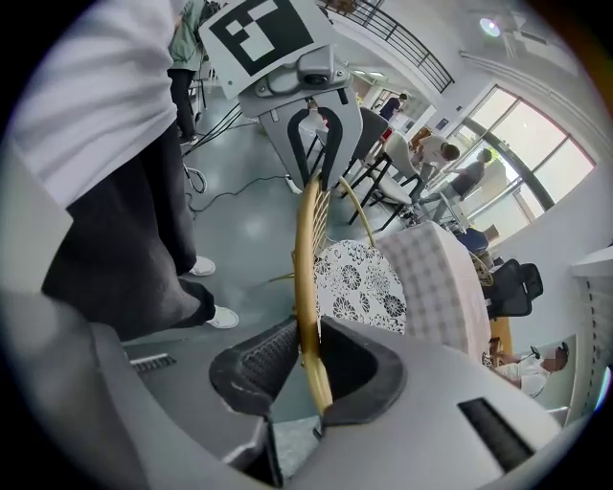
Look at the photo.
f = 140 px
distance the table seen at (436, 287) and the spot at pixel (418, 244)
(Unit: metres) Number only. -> 0.205
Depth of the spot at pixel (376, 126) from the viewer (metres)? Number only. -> 0.808
